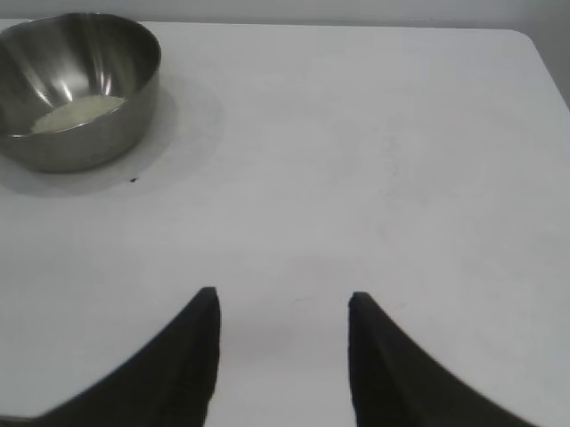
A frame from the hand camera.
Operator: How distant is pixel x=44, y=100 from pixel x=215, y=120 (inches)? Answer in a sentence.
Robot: Pixel x=44, y=100 lies at a distance from pixel x=215, y=120 of about 7.0 inches.
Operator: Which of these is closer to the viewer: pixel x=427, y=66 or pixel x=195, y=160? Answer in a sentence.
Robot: Depth-wise, of pixel x=427, y=66 and pixel x=195, y=160, the nearer is pixel x=195, y=160.
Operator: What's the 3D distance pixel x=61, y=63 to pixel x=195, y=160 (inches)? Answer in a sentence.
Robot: Going straight from pixel x=61, y=63 to pixel x=195, y=160 covers 7.2 inches.
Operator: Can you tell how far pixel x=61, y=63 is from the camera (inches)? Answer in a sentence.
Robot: Pixel x=61, y=63 is at a depth of 19.0 inches.
